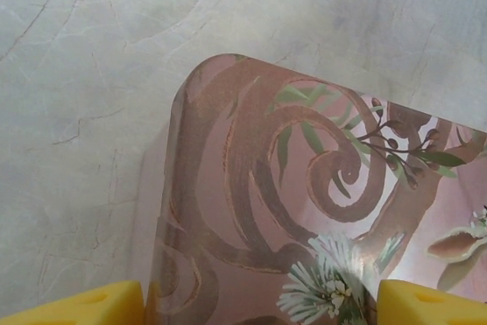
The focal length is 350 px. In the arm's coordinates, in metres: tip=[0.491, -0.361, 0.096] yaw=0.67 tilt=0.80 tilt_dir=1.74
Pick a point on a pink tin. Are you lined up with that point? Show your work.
Pink tin: pixel (245, 247)
Spot straight below the gripper: (259, 299)
Gap right in the picture ≈ -0.011 m
Gap up in the picture ≈ 0.014 m
Picture right, in the arm's axes = (cos(yaw), sin(yaw)) = (cos(0.67), sin(0.67)) = (0.784, 0.621)
Picture up, in the arm's axes = (-sin(yaw), cos(yaw)) = (-0.621, 0.784)
Move = gap right · picture right + gap up · picture up = -0.011 · (0.784, 0.621) + 0.014 · (-0.621, 0.784) = (-0.017, 0.004) m
New position = tip + move = (0.491, -0.361) + (-0.017, 0.004) = (0.474, -0.357) m
Length of the move = √((-0.017)² + 0.004²) = 0.017 m
Lined up (within 0.02 m)? 0.017 < 0.02, so yes
